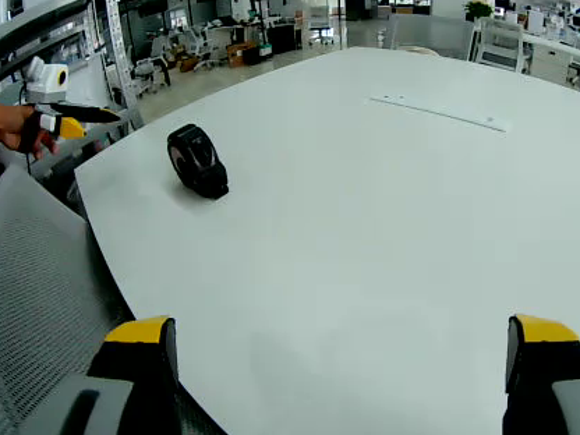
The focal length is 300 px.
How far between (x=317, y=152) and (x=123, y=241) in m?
0.309

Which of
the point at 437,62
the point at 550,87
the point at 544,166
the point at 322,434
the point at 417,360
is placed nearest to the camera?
the point at 322,434

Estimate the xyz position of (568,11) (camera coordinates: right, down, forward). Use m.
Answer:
(4.803, -3.601, 2.425)

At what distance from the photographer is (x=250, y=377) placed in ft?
0.674

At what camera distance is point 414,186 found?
1.122 feet

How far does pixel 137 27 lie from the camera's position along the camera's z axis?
4536 mm

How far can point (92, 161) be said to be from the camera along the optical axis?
0.576 meters

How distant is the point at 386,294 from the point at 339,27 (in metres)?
5.806

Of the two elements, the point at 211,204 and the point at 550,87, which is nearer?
the point at 211,204

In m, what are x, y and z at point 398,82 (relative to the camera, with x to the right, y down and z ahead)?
(0.266, -0.340, 0.653)

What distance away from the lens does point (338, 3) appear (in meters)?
4.664

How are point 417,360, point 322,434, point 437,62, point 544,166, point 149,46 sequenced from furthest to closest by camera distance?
1. point 149,46
2. point 437,62
3. point 544,166
4. point 417,360
5. point 322,434

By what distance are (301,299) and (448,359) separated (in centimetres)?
13.2

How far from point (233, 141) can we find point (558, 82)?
3028 millimetres

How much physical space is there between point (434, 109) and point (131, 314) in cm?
60.3

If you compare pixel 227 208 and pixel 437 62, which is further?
pixel 437 62

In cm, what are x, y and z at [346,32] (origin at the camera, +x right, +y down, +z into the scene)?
(95.9, -349.1, 473.3)

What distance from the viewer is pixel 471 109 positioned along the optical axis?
497 millimetres

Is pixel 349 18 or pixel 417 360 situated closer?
pixel 417 360

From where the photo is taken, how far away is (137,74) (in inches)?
154.43

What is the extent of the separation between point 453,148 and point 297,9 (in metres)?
5.878

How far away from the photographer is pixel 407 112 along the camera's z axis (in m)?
0.512

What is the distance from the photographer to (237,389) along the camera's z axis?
0.198 metres
